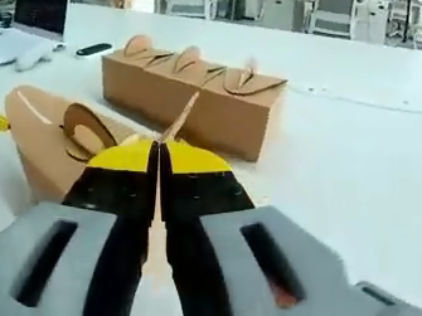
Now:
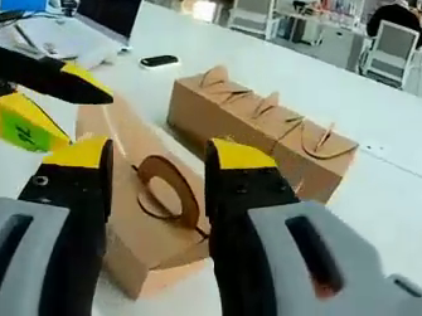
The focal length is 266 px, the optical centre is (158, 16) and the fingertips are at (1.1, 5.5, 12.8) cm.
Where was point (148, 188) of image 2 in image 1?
[73, 139]
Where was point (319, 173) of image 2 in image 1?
[246, 110]
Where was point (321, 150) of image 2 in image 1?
[244, 88]
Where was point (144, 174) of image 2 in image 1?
[69, 129]
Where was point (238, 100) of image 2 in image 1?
[162, 62]
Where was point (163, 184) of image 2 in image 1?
[85, 131]
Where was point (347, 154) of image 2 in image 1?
[272, 88]
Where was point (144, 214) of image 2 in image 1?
[72, 160]
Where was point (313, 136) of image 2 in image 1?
[233, 77]
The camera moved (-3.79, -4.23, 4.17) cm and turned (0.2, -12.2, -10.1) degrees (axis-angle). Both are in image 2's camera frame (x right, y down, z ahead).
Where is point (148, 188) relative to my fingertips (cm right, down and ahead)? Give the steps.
Match in image 1: (73, 139)
Lens distortion: too large to triangulate
Depth ≈ 17.9 cm
Right of the camera ≈ -0.8 cm
Down from the camera ≈ 13.6 cm
From the fingertips = (right, down, depth) − fingertips = (-0.8, 13.6, 17.9) − (1.1, 5.5, 12.8) = (-1.9, 8.1, 5.1) cm
Between the fingers? no
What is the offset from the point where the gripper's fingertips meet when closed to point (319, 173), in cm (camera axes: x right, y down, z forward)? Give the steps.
Match in image 1: (246, 110)
Lens distortion: too large to triangulate
Depth ≈ 21.2 cm
Right of the camera ≈ 17.4 cm
Down from the camera ≈ 17.0 cm
From the fingertips = (right, down, depth) − fingertips = (17.4, 17.0, 21.2) − (1.1, 5.5, 12.8) = (16.3, 11.5, 8.4) cm
Between the fingers? no
